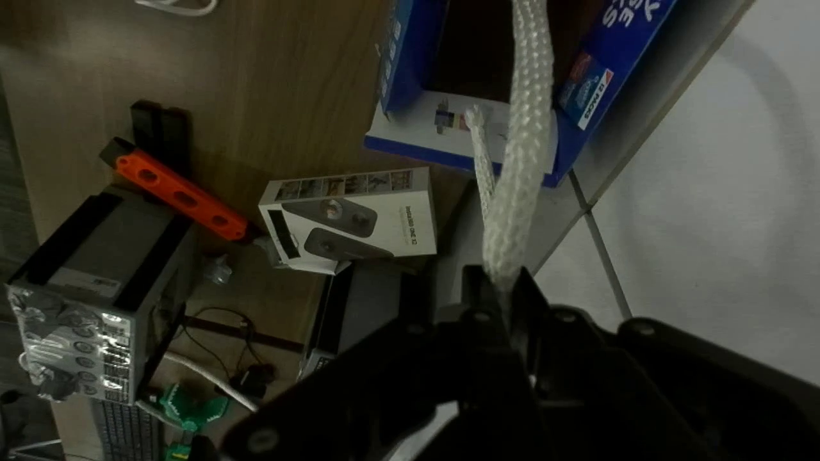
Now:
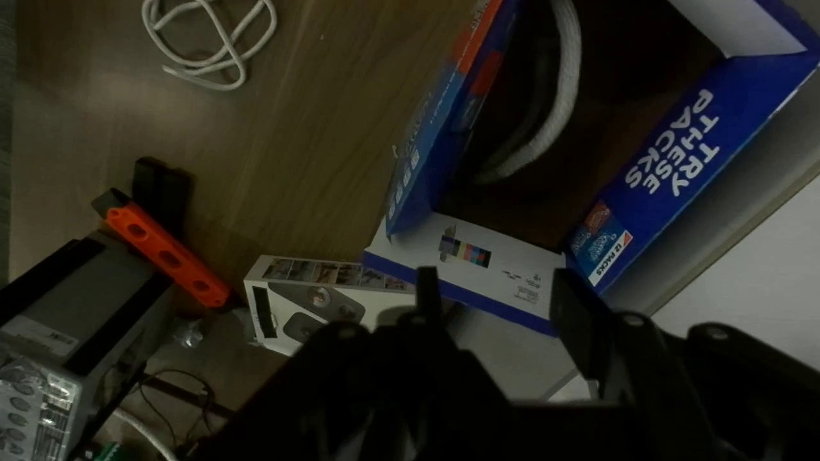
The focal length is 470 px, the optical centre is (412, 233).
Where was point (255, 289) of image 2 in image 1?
[271, 213]
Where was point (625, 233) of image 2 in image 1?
[606, 71]
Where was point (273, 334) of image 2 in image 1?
[296, 254]
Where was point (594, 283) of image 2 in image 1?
[583, 127]
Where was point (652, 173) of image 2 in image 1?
[626, 6]
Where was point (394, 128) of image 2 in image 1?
[373, 26]
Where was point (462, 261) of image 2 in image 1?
[458, 131]
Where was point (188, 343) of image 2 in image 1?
[219, 279]
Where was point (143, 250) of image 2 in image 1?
[158, 194]
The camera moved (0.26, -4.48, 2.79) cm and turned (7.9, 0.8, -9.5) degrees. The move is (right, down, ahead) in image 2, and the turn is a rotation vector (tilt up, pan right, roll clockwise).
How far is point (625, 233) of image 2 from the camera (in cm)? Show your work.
Same point in image 1: (606, 71)
Lens distortion: small
With the camera's turn undone = (606, 71) rotated by (-7.9, -0.8, 9.5) degrees = (610, 173)
Disparity in y = 173 - 233 = -60 px
Pixels from centre = 173 - 233 = -60 px
Depth = (focal length * move down - pixels from centre * move ahead) / disparity = (470 * (-4.48) - (-60) * 2.79) / (-60) = (-2105.6 - (-167.4)) / (-60) = -1938.2 / (-60) = 32.3 cm
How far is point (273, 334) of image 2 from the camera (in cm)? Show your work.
Same point in image 1: (296, 254)
Lens distortion: small
With the camera's turn undone = (296, 254) rotated by (-7.9, -0.8, 9.5) degrees = (280, 299)
Disparity in y = 299 - 334 = -35 px
Pixels from centre = 299 - 233 = 66 px
Depth = (focal length * move down - pixels from centre * move ahead) / disparity = (470 * (-4.48) - 66 * 2.79) / (-35) = (-2105.6 - 184.14) / (-35) = -2289.74 / (-35) = 65.4 cm
